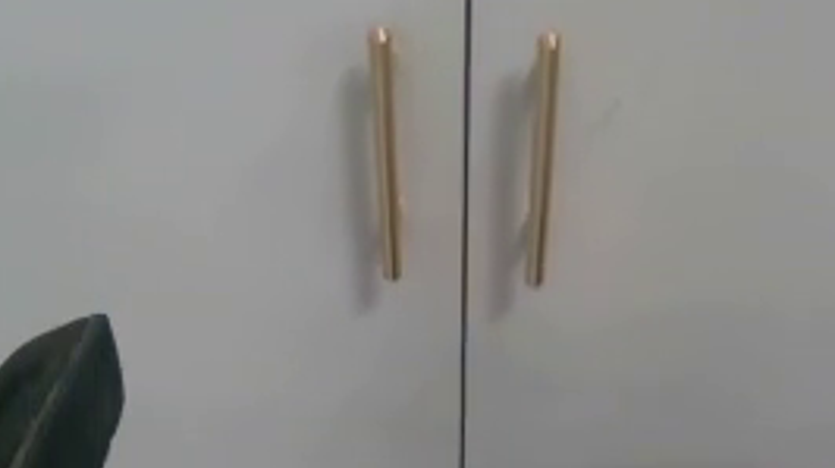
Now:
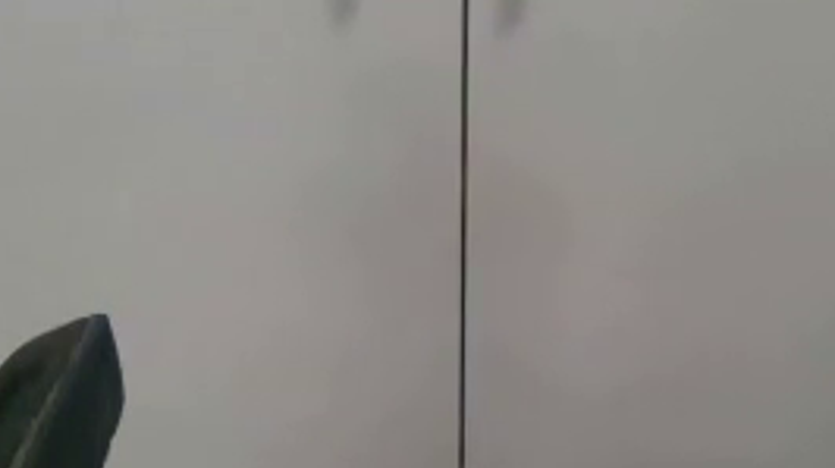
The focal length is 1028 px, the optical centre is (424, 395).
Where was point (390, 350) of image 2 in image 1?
out of view
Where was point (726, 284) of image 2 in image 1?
out of view
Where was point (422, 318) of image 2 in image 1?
out of view
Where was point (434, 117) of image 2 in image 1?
[438, 373]
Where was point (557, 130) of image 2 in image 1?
[538, 383]
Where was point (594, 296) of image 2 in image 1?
out of view
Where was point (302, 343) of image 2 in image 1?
out of view
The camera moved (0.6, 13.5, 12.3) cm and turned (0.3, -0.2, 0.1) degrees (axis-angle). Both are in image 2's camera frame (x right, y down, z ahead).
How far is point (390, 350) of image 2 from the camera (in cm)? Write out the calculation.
Match in image 1: out of view, so can't triangulate
Depth by eye: about 66.0 cm
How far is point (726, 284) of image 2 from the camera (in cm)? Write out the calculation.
Match in image 1: out of view, so can't triangulate
Depth by eye: about 60.8 cm
